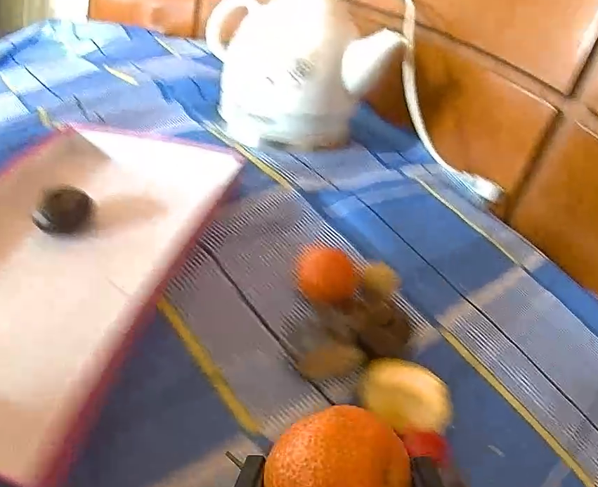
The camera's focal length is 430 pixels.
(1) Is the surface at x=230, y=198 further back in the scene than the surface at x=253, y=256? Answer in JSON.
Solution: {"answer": true}
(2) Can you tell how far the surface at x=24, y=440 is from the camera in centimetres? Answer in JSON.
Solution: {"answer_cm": 16.5}
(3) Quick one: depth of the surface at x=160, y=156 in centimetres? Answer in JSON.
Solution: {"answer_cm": 37.4}
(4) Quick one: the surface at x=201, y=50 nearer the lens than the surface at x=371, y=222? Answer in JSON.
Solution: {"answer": false}
